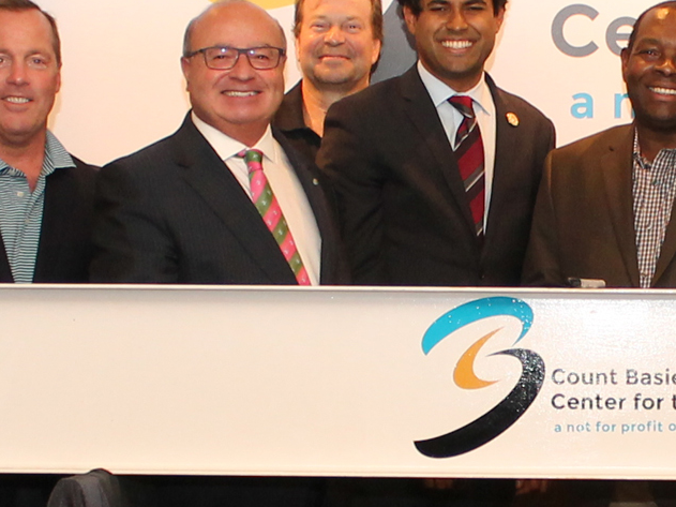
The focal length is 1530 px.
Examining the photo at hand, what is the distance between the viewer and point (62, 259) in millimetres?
3556

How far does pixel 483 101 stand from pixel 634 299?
4.35 ft

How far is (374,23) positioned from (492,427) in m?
2.28

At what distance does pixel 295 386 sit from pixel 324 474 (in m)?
0.16

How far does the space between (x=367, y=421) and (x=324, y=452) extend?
3.7 inches

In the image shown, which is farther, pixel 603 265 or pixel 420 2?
pixel 420 2

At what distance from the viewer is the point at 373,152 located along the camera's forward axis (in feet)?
12.0

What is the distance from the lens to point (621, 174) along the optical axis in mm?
3393

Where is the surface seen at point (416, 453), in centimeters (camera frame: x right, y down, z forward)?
(14, 34, 264)

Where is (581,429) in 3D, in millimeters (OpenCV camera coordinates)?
(422, 304, 2618)

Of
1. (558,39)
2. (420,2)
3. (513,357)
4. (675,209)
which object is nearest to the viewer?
(513,357)

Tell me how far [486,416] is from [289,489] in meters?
0.91

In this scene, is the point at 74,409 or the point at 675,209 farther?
the point at 675,209

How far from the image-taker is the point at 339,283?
3436 mm

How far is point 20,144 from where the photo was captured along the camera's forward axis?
3.63 meters

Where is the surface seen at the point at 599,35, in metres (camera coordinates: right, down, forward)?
(0.83, -0.69, 4.83)

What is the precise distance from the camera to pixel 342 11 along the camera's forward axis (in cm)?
457

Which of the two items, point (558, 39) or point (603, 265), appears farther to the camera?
point (558, 39)

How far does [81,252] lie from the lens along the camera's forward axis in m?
3.59

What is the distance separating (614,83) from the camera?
4852mm

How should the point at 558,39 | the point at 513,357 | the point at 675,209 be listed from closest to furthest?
1. the point at 513,357
2. the point at 675,209
3. the point at 558,39

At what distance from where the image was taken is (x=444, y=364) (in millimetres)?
2626

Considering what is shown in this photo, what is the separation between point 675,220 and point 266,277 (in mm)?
897
